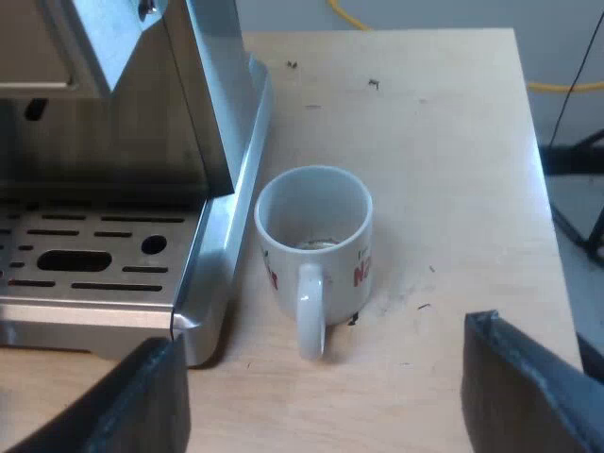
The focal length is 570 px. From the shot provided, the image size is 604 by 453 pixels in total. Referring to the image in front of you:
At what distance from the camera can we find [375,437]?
0.387 m

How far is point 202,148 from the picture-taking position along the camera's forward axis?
0.436 meters

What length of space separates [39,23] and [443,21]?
52.68 inches

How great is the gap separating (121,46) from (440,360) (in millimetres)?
294

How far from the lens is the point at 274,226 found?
16.61 inches

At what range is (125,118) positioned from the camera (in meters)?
0.418

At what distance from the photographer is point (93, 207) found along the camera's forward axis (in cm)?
46.1

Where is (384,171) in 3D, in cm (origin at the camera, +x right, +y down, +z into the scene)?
(7.0, -6.2, 54.5)

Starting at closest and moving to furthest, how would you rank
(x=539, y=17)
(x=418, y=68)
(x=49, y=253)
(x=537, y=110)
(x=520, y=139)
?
(x=49, y=253) → (x=520, y=139) → (x=418, y=68) → (x=539, y=17) → (x=537, y=110)

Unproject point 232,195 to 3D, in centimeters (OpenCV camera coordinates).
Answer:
(-6.3, -3.3, 46.6)

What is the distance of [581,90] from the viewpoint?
4.973ft

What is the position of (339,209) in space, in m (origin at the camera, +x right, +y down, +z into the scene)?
(0.022, -0.021, 0.433)

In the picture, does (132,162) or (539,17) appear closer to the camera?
(132,162)

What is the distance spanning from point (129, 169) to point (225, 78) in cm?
10.4

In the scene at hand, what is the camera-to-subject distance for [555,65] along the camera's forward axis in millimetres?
1480

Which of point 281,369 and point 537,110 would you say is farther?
point 537,110

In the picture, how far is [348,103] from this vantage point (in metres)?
0.612

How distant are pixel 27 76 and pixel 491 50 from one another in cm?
53.3

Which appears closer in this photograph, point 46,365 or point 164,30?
point 164,30

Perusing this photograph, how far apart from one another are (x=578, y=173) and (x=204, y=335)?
5.273 feet

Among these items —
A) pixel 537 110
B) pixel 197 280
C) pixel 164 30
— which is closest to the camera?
pixel 164 30

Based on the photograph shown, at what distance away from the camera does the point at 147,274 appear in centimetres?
41.4

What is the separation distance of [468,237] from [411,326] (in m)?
0.101
